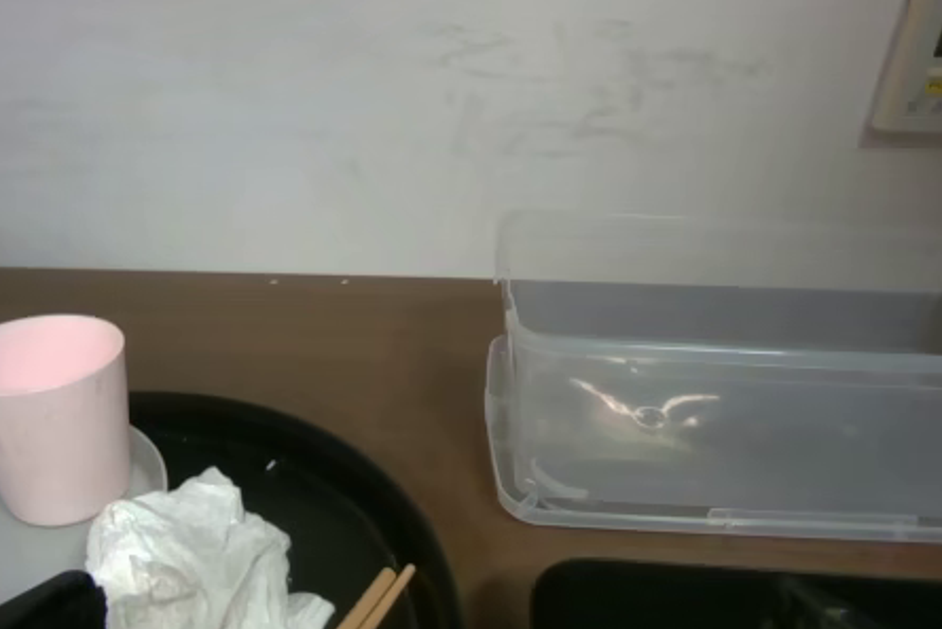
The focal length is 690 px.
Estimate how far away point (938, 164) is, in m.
0.563
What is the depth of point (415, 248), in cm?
61.8
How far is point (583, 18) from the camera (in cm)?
52.2
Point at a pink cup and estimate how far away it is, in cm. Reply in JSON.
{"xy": [68, 475], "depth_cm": 31.5}
